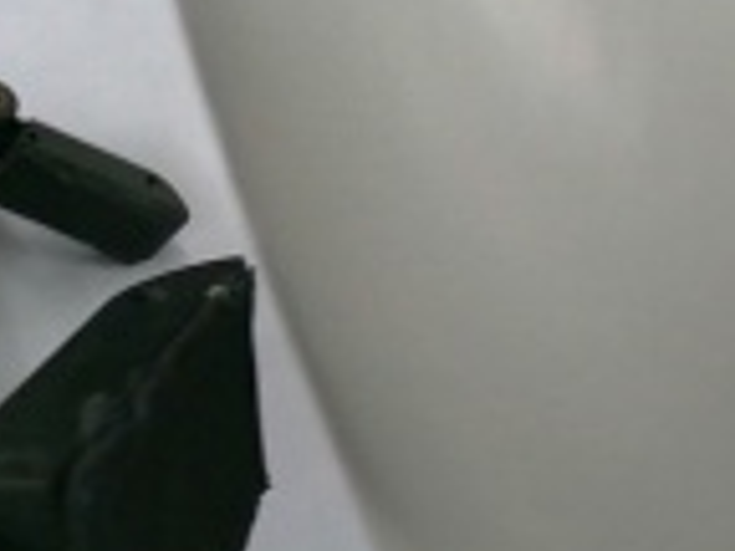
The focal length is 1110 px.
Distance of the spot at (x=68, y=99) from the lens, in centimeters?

Approximately 31.7cm.

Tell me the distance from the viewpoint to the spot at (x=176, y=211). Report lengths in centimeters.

Approximately 26.3cm.

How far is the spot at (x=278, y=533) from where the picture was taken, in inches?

Approximately 9.2in.

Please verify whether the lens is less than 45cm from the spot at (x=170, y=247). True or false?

True.

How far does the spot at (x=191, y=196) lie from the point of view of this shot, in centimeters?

Approximately 29.2cm.

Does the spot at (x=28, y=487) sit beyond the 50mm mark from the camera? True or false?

True.

